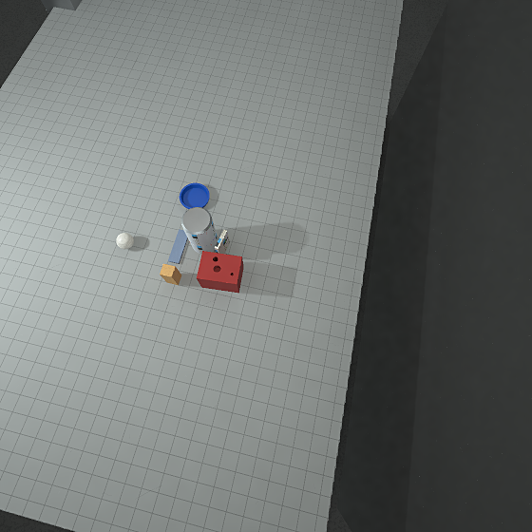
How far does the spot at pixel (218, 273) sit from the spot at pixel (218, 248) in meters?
0.061
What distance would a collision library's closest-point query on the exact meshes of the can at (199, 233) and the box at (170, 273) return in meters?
0.066
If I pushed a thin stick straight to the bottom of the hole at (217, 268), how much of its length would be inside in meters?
0.017
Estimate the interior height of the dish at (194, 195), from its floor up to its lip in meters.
0.011
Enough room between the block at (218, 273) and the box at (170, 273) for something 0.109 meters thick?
no
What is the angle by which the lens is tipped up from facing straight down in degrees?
20
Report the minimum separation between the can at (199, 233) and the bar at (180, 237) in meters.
0.012
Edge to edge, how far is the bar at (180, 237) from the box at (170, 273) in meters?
0.025
